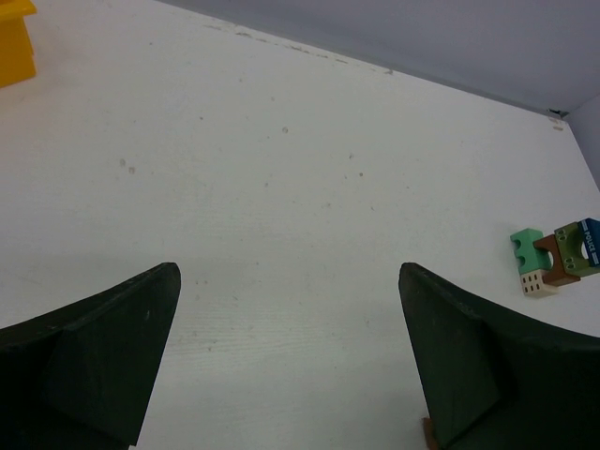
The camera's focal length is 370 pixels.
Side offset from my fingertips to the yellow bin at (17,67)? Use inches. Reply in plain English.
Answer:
Roughly 10.0 in to the left for the yellow bin.
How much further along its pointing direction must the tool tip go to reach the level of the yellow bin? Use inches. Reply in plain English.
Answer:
Roughly 9.8 in.
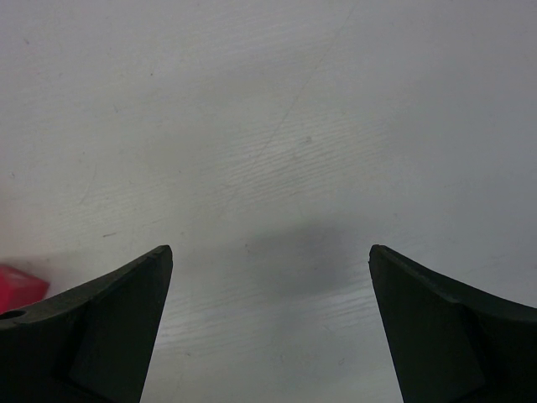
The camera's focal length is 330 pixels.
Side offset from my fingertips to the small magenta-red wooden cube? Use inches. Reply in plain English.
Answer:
Roughly 6.3 in to the left for the small magenta-red wooden cube.
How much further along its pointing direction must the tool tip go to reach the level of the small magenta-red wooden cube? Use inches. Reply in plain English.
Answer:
Roughly 0.4 in.
